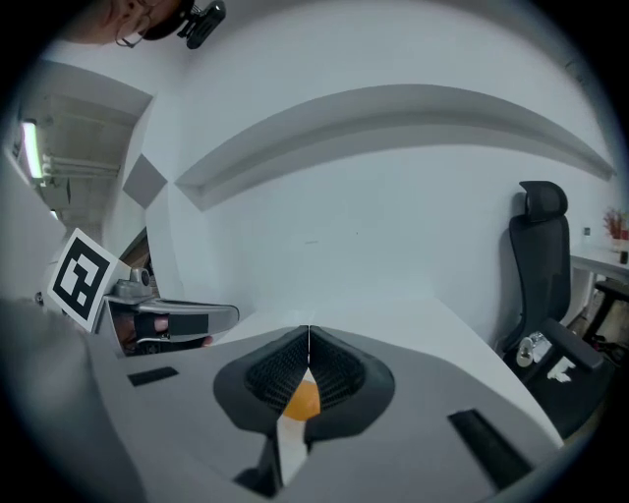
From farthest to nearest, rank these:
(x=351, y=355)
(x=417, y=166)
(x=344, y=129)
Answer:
(x=344, y=129)
(x=417, y=166)
(x=351, y=355)

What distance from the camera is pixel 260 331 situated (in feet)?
1.562

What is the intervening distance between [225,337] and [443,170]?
0.985 m

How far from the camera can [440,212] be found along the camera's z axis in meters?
0.414

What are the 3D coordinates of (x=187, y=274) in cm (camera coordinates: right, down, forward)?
(-58.8, 10.8, 56.4)

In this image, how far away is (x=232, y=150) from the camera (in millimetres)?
483

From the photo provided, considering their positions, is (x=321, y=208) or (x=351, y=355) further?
(x=321, y=208)

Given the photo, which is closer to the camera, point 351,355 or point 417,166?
point 351,355

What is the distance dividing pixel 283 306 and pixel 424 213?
0.656m

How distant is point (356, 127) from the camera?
17.47 inches

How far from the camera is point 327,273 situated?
54.9 centimetres

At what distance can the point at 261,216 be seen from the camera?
586 mm

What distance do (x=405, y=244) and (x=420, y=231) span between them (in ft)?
0.226

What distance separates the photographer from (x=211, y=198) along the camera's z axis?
0.650 metres

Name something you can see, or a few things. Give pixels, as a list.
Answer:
- food (302,398)

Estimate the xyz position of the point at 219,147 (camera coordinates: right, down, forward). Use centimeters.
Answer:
(-35.5, -39.2, 43.8)

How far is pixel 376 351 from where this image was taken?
0.064 metres

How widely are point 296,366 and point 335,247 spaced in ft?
1.529
